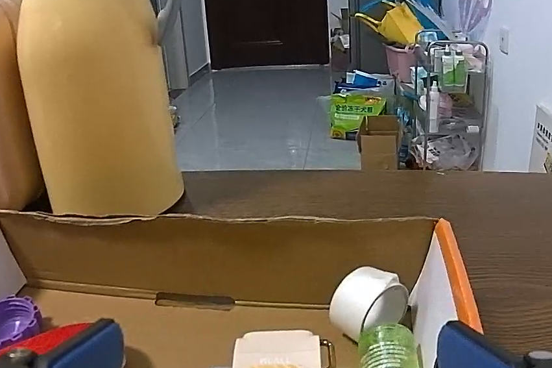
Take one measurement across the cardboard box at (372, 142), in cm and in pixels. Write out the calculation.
Actual size ≈ 18.2 cm
Edges: (357, 142), (399, 142)
Size in pixels = 399 − 357 = 42 px
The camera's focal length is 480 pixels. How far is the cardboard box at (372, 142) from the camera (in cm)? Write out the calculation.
Distance = focal length × actual size / size in pixels = 480 × 18.2 / 42 = 208.0 cm
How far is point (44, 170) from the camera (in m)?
0.43
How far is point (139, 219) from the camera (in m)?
0.31
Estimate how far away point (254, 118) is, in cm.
332.8
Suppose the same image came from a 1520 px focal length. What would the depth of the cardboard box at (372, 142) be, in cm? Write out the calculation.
Distance = focal length × actual size / size in pixels = 1520 × 18.2 / 42 = 658.7 cm
